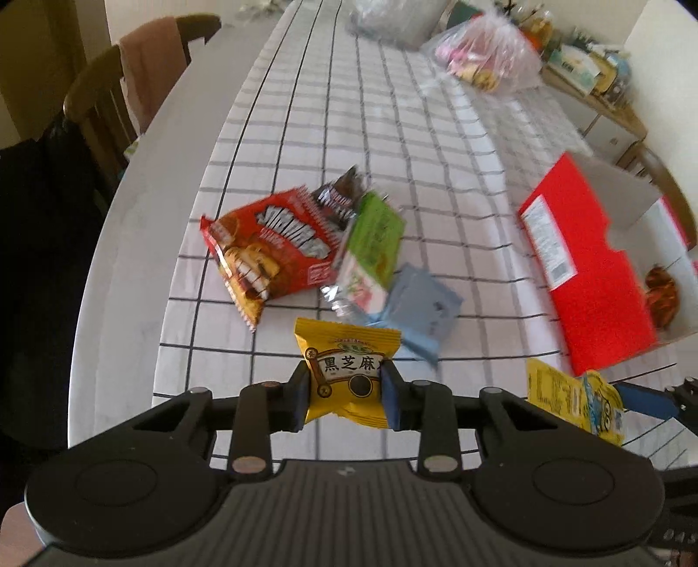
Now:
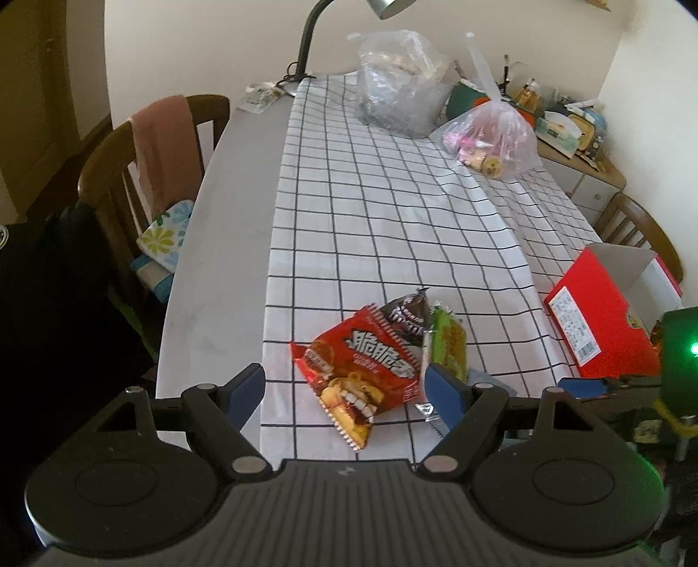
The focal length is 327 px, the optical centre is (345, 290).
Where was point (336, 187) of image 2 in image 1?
[301, 85]
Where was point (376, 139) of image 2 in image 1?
[361, 48]
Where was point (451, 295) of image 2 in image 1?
[403, 189]
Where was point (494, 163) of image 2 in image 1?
[487, 77]
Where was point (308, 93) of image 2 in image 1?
[300, 8]
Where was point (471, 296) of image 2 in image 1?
[426, 192]
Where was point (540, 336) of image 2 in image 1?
[503, 244]
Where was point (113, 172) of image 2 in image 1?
[100, 90]
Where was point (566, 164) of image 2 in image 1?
[580, 100]
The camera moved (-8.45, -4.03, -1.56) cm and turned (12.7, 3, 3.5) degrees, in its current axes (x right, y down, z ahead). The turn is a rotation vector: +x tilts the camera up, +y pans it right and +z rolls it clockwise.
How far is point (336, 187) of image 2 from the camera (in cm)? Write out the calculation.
Same point in image 1: (301, 85)
Lens distortion: too large to triangulate
Depth ≈ 45.6 cm
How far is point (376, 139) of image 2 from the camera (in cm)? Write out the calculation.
Same point in image 1: (361, 48)
Lens distortion: too large to triangulate
Depth ≈ 60.5 cm
